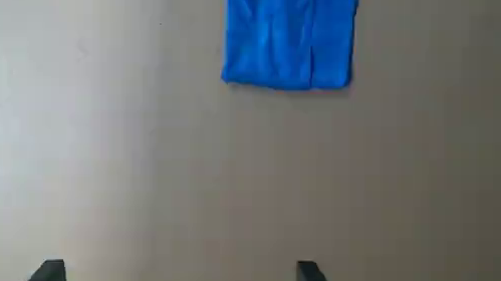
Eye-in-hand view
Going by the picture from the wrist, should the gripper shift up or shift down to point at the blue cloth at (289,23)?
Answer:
Camera frame says up.
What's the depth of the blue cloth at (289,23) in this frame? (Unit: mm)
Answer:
Around 512 millimetres.
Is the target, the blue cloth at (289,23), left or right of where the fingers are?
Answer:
Right.
